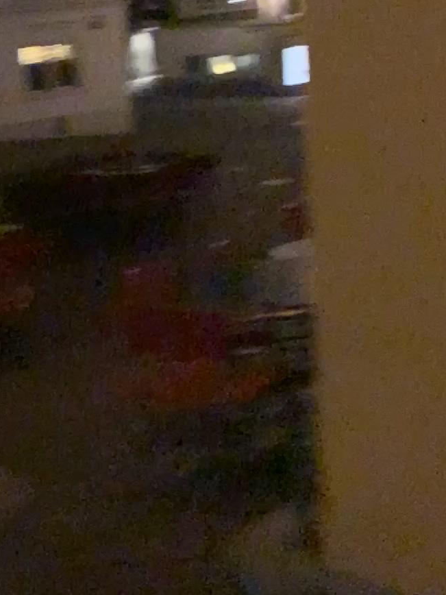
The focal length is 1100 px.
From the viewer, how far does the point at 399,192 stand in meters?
2.31

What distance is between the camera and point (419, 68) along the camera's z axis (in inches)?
86.7

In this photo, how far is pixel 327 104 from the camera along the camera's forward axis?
2385 millimetres

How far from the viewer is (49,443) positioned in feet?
15.6

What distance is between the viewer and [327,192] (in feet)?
8.00

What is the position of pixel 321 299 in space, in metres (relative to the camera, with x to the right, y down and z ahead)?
(0.23, 0.00, 2.56)

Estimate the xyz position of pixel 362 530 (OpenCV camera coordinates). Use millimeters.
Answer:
(324, 540, 2622)

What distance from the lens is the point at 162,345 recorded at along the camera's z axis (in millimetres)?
4043

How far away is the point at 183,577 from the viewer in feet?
11.3

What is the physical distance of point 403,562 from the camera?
255 cm

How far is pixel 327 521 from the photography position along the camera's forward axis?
2.78 meters

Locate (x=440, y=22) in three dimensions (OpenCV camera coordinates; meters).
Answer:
(0.42, -0.54, 2.14)
